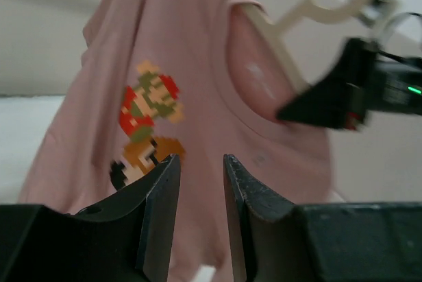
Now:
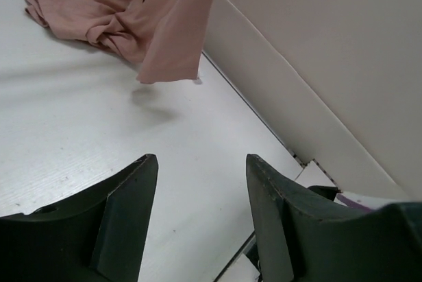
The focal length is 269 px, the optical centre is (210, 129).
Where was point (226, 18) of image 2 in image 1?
hidden
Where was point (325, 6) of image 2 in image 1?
hidden
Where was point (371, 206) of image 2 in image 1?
out of view
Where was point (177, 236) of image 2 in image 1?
out of view
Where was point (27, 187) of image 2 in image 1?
out of view
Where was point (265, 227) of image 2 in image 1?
on the gripper
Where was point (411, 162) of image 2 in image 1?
out of view
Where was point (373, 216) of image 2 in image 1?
on the gripper
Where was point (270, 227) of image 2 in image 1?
on the gripper
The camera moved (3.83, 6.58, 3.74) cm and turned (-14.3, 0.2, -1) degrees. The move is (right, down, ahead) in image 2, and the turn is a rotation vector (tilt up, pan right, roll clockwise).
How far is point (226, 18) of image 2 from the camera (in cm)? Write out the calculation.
Same point in image 1: hidden, so can't triangulate
Depth by eye: about 78.6 cm
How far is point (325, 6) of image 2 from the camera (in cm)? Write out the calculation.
Same point in image 1: hidden, so can't triangulate
Depth by eye: about 61.9 cm
